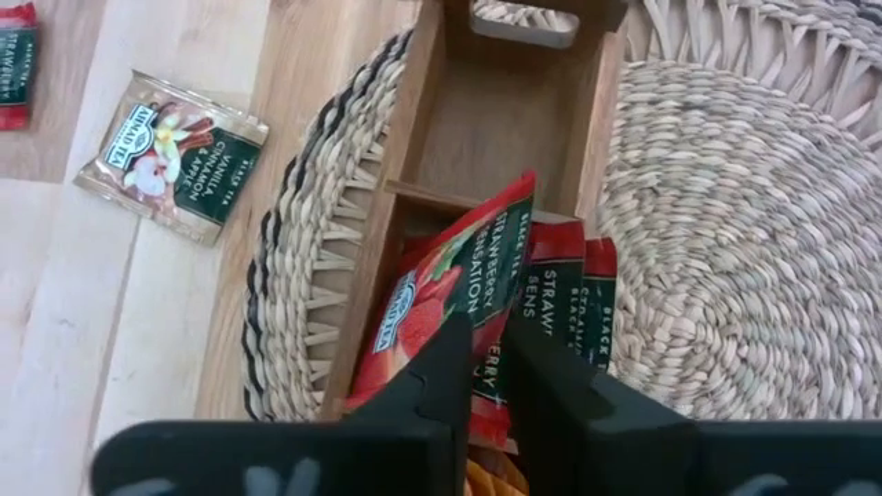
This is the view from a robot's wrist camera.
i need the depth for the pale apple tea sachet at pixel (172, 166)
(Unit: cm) 21.2 centimeters
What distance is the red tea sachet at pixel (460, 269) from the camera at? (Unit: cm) 12.8 centimeters
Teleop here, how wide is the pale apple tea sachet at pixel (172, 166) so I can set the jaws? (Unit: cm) 7.2 centimeters
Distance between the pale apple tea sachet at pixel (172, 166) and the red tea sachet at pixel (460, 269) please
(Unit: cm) 16.5 centimeters
